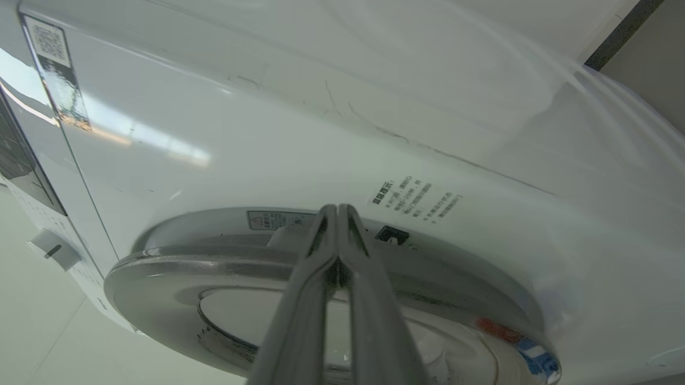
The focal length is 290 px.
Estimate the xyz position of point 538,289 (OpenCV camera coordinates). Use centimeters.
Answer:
(15.4, 7.6, 23.2)

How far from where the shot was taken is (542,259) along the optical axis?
0.669ft

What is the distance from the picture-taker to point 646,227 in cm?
19.1

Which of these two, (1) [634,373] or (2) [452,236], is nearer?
(2) [452,236]

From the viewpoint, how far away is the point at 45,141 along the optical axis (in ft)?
0.596

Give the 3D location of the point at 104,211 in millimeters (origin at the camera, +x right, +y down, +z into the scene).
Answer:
(-192, 15, 228)

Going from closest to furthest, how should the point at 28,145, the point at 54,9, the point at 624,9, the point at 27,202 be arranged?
the point at 54,9, the point at 28,145, the point at 27,202, the point at 624,9

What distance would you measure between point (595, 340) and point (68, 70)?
470 mm

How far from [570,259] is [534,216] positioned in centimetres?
5.9

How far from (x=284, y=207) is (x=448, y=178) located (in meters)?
0.102

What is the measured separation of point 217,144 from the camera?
16.1 centimetres

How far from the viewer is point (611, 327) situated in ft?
0.881

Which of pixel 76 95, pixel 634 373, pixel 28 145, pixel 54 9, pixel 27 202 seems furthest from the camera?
pixel 634 373

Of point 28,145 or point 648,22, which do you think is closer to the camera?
point 28,145

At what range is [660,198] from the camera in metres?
0.239

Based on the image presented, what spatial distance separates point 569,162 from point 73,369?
4.499 feet

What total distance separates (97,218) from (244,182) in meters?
0.161

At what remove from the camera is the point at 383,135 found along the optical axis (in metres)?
0.152

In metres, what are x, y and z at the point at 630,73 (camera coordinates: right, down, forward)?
(0.595, -0.245, 0.599)

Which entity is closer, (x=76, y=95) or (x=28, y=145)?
(x=76, y=95)

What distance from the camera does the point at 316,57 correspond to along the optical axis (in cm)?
18.2

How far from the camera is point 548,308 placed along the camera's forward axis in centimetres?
25.2

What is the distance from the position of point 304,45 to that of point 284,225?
118 mm
